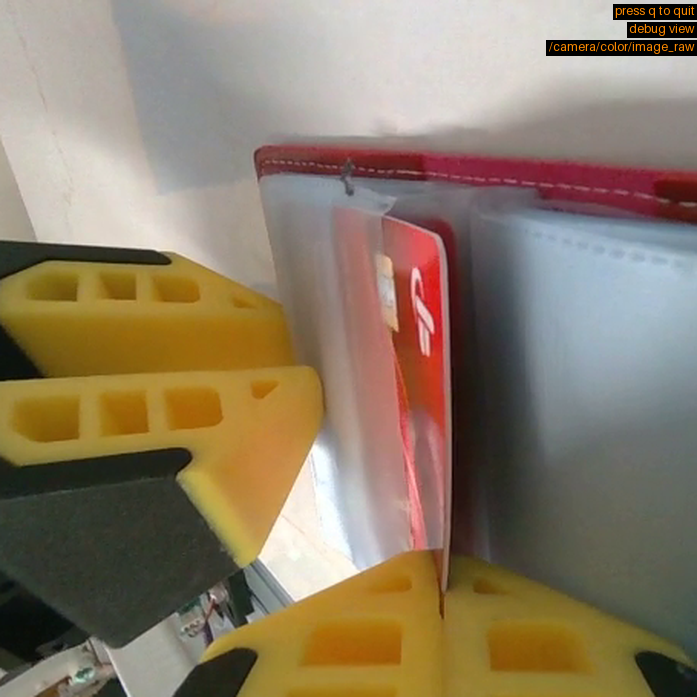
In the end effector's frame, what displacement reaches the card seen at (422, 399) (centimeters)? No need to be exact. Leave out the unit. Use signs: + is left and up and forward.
+0, +3, +1

